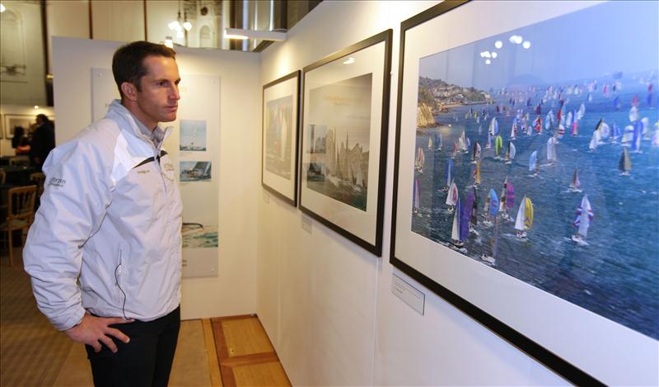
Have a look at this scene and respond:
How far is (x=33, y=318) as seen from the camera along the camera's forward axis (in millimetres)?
4094

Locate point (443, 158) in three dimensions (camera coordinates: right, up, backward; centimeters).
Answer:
(33, 10, -132)

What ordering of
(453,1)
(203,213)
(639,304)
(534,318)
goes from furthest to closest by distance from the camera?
1. (203,213)
2. (453,1)
3. (534,318)
4. (639,304)

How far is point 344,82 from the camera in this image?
2.13 meters

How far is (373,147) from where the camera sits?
1834mm

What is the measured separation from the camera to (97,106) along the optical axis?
3766 millimetres

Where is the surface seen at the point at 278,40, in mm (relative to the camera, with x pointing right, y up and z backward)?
(-375, 1129, -3375)

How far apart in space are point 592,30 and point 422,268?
0.85 m

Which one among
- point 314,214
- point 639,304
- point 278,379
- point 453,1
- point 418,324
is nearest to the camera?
point 639,304

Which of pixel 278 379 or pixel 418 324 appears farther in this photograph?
pixel 278 379

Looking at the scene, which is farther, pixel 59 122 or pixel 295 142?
pixel 59 122

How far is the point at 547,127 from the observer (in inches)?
37.3

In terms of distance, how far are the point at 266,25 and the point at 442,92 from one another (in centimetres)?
267

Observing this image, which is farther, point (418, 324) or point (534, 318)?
point (418, 324)

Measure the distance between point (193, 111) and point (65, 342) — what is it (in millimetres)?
2130

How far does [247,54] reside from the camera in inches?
161

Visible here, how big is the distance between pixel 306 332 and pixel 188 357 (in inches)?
51.1

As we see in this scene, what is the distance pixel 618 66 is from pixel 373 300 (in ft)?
4.41

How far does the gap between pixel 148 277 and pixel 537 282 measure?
1335mm

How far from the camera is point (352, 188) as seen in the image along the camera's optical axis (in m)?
2.04

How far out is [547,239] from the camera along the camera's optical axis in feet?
3.11

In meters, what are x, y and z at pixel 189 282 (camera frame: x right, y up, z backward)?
(-1.29, -0.82, -4.21)

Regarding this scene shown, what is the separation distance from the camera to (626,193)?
790mm
